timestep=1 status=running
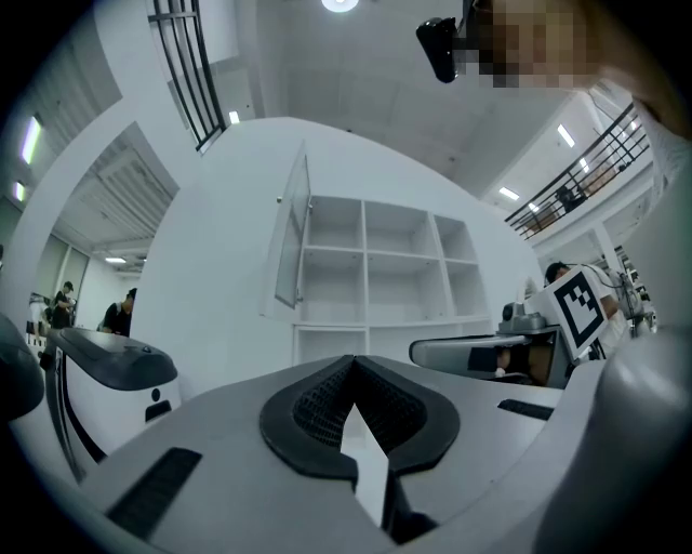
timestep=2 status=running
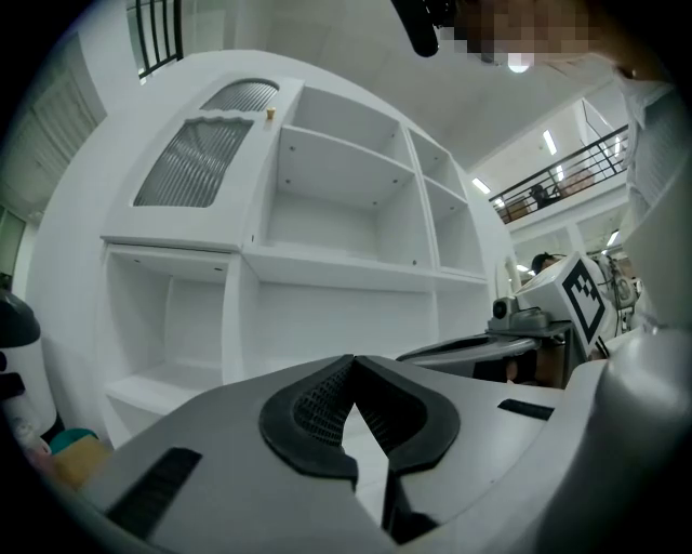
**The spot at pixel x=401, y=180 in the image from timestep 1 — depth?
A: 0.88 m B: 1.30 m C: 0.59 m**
B

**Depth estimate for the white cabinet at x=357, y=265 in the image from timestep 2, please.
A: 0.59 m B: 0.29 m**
B

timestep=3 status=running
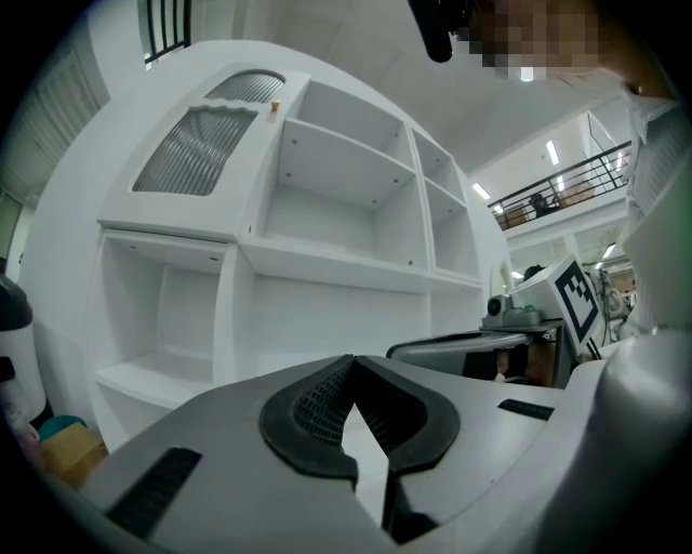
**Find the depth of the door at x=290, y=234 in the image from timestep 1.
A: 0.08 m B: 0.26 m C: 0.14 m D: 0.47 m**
D

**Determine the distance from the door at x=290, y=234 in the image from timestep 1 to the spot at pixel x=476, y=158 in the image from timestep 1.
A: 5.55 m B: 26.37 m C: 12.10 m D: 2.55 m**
A

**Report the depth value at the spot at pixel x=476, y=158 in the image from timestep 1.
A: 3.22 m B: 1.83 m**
A

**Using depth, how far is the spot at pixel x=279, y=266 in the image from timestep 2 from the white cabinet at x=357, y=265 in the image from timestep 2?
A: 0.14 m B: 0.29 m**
A

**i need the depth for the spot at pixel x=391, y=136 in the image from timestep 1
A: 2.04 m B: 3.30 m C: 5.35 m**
B

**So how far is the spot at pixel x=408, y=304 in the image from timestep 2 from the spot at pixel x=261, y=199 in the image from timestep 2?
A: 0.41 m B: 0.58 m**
B

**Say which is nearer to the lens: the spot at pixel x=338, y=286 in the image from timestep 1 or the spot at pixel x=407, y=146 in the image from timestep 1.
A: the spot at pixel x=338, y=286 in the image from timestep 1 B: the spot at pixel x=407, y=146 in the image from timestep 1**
A

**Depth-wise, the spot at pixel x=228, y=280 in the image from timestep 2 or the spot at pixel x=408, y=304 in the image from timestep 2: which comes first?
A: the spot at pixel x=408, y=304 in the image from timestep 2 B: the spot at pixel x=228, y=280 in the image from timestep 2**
B

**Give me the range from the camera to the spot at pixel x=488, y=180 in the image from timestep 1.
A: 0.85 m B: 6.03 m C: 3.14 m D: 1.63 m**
C

